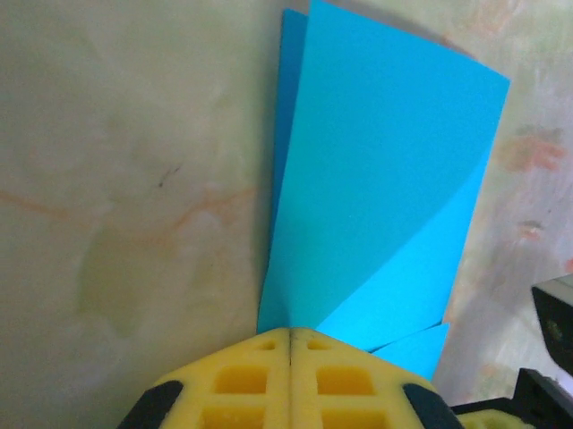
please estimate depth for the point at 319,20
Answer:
3.1 inches
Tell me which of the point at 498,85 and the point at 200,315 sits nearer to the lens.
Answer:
the point at 200,315
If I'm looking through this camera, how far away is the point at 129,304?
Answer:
2.5 inches
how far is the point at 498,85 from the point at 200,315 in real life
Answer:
5.9 inches
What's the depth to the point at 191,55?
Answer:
2.4 inches
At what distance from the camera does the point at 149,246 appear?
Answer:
2.5 inches
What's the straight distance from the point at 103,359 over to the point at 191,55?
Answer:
2.2 inches
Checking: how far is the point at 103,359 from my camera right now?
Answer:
2.5 inches
